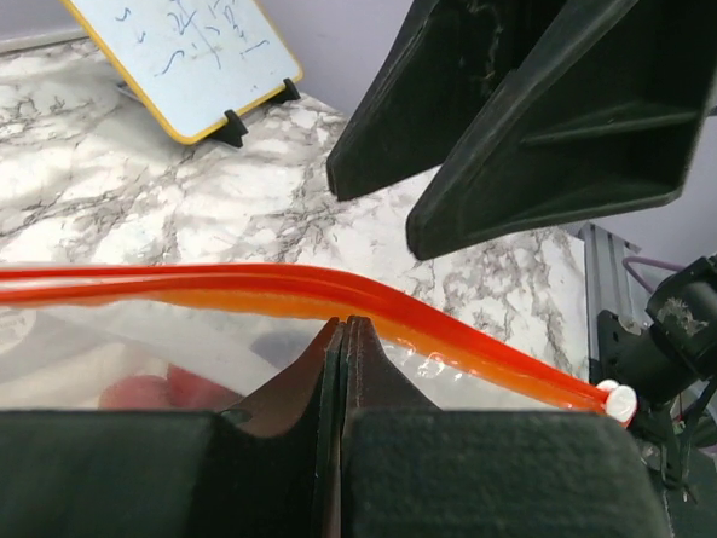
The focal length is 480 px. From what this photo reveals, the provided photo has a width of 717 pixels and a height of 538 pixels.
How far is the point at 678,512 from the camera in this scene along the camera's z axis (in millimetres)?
381

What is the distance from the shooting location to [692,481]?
410 mm

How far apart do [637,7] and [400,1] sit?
593 millimetres

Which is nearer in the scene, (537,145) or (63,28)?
(537,145)

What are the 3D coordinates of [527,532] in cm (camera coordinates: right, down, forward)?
(1.0, 1.6, 2.8)

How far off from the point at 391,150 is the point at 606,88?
2.42 inches

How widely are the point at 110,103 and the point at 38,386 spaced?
348 millimetres

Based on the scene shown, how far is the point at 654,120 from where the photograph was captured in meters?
0.117

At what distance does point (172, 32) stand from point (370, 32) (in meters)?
0.277

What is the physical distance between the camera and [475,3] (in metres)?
0.141

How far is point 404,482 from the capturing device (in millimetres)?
30

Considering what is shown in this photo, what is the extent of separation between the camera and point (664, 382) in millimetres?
434

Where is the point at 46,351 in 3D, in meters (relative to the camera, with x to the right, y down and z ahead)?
(-0.203, 0.054, 0.311)

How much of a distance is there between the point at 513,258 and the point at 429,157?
45.7 centimetres

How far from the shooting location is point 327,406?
8.2cm

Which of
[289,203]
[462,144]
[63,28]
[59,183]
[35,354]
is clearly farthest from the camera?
[63,28]

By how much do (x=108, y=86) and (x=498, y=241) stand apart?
0.498m

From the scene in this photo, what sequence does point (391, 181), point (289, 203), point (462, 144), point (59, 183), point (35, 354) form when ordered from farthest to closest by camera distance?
point (289, 203), point (59, 183), point (35, 354), point (391, 181), point (462, 144)

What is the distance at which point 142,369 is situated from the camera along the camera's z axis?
1.043 ft

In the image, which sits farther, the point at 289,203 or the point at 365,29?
the point at 365,29

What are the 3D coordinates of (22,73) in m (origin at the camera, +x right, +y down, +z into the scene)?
(-0.356, -0.208, 0.506)

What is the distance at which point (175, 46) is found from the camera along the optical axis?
50.3 cm

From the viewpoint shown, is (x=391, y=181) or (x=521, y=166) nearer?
(x=521, y=166)
